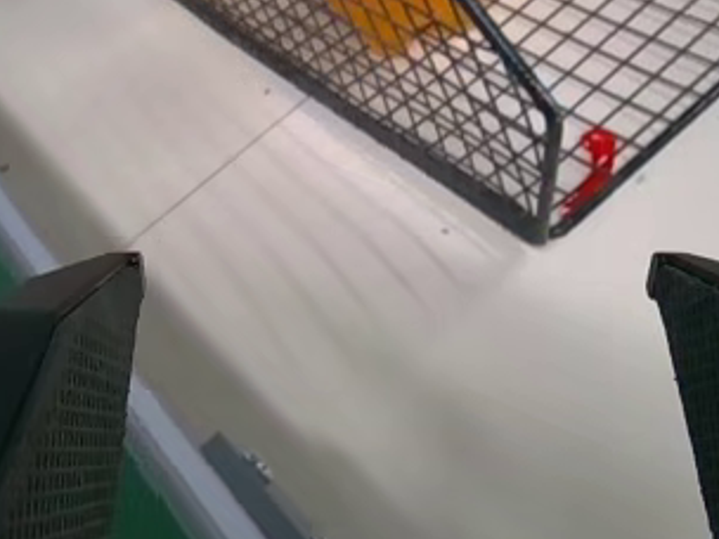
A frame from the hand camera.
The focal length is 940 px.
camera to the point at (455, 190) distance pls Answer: 11.4 in
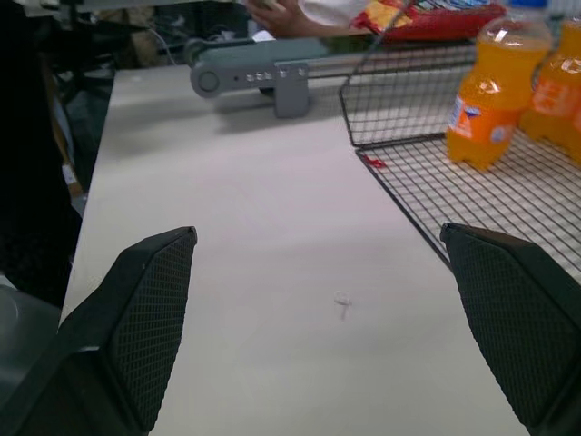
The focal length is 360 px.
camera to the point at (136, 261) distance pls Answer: 2.9 in
